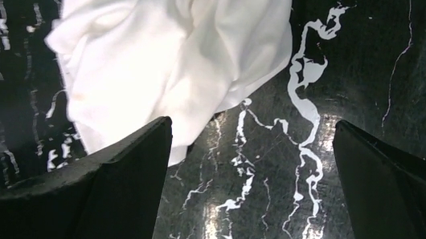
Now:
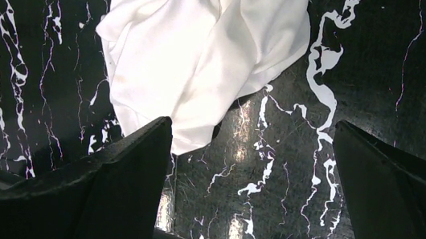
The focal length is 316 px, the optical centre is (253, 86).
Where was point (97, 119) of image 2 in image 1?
[56, 133]
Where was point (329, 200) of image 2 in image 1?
[312, 215]
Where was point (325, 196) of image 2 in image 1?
[307, 212]
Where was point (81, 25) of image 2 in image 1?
[30, 29]
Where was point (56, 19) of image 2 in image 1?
[0, 21]
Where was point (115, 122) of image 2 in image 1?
[77, 136]
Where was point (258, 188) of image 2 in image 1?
[237, 205]
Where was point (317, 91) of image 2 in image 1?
[300, 105]
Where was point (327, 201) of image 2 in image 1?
[310, 217]
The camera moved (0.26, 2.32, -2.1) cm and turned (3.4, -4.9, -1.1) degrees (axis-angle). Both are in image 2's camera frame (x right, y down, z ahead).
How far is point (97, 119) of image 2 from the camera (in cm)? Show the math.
In image 1: (56, 133)
Lens distortion: small
Corrected for the turn = (56, 133) rotated by (-3.4, 4.9, 1.1) degrees = (89, 146)
Shift in y = 146 - 119 = 27 px
Pixels from centre = 146 - 86 = 60 px
Depth = (focal length * move down - pixels from centre * move ahead) / shift = (316 * 2.32 - 60 * (-2.1)) / 27 = (733.12 - (-126)) / 27 = 859.12 / 27 = 31.8 cm
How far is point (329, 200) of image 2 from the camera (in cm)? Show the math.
In image 1: (312, 215)
Lens distortion: small
Corrected for the turn = (312, 215) rotated by (-3.4, 4.9, 1.1) degrees = (340, 242)
Shift in y = 242 - 200 = 42 px
Pixels from centre = 242 - 86 = 156 px
Depth = (focal length * move down - pixels from centre * move ahead) / shift = (316 * 2.32 - 156 * (-2.1)) / 42 = (733.12 - (-327.6)) / 42 = 1060.72 / 42 = 25.3 cm
